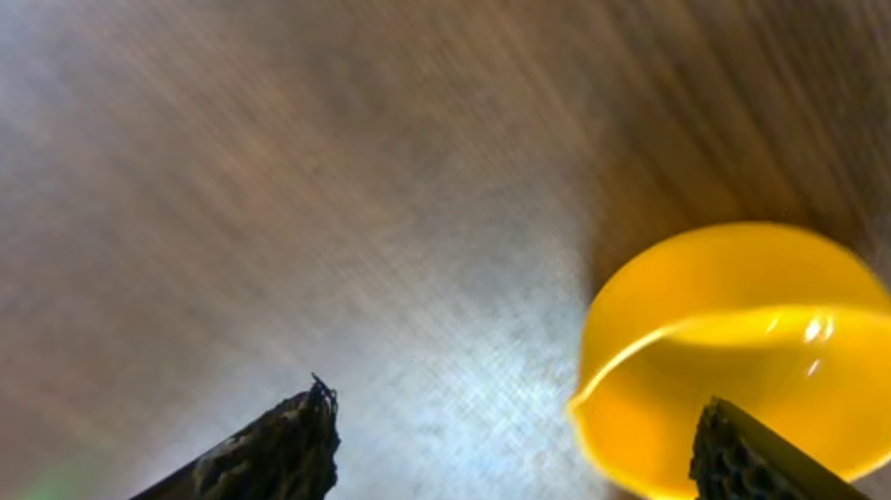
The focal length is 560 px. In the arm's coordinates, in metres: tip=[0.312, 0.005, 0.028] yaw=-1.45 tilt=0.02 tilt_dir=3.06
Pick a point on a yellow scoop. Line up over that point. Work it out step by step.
Yellow scoop: pixel (702, 345)
Where the gripper would land: (521, 290)
Gap right in the picture ≈ 0.043 m
Gap up in the picture ≈ -0.011 m
Picture right, in the arm's axes = (cos(yaw), sin(yaw)) = (cos(-1.45), sin(-1.45)) = (0.121, -0.993)
Picture up, in the arm's axes = (-sin(yaw), cos(yaw)) = (0.993, 0.121)
Move = gap right · picture right + gap up · picture up = 0.043 · (0.121, -0.993) + (-0.011) · (0.993, 0.121) = (-0.006, -0.044) m
Target = tip + move = (0.312, 0.005) + (-0.006, -0.044) = (0.306, -0.039) m
Distance to move = √((-0.006)² + (-0.044)²) = 0.044 m
Lined up before the move (within 0.02 m)? 0.044 ≥ 0.02, so no
